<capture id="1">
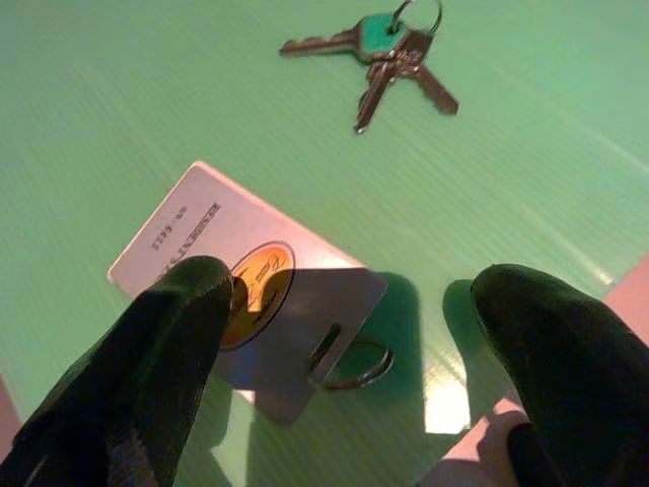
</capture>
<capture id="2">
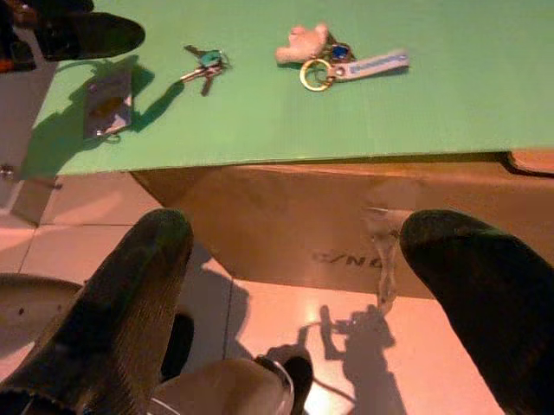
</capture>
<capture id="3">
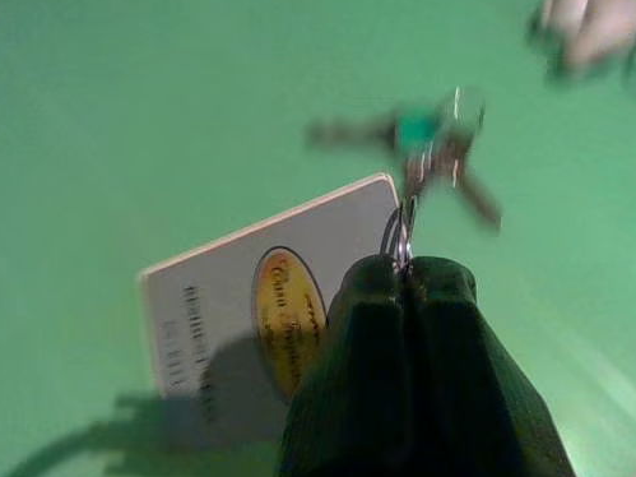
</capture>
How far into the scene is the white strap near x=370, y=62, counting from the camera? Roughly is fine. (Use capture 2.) Roughly 12 in.
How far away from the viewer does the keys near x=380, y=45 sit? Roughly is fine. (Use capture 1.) 6 in, roughly.
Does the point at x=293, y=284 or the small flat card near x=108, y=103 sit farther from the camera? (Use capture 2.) Farther: the point at x=293, y=284
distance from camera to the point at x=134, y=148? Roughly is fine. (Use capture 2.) 12 in or so.
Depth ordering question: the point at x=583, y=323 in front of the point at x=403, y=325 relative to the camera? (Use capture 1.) yes
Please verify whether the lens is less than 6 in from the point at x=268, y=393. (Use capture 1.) yes
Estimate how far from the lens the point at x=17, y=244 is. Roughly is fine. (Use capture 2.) The depth is 34 in.
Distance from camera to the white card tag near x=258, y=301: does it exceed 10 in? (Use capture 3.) no
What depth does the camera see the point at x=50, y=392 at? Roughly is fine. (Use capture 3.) That's 6 in.
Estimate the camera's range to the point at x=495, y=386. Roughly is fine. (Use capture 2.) That's 3 in.
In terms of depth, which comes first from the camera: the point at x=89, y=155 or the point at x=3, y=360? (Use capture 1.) The point at x=3, y=360 is nearer the lens.
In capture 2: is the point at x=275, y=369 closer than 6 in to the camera no
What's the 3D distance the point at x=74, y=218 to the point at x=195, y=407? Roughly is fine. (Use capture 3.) ~3 in
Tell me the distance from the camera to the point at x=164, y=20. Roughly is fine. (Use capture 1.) The depth is 7 in.
